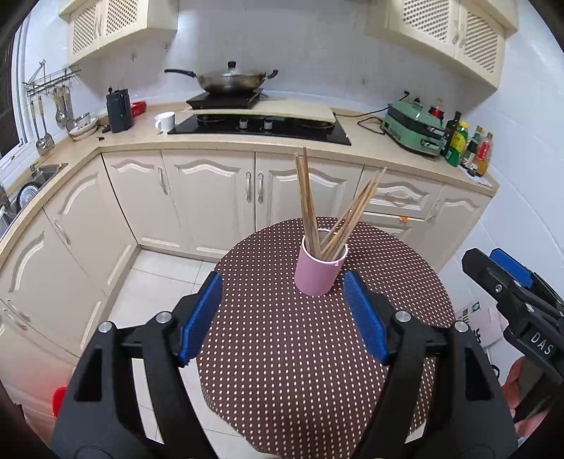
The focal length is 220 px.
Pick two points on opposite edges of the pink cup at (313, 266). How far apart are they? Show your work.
Actual size ≈ 7.4 cm
Opposite edges: (297, 262), (338, 272)
Size in pixels = √((338 − 297)² + (272 − 262)²) = 42 px
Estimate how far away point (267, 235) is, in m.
0.512
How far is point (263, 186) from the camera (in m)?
0.834
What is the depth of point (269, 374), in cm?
27.7
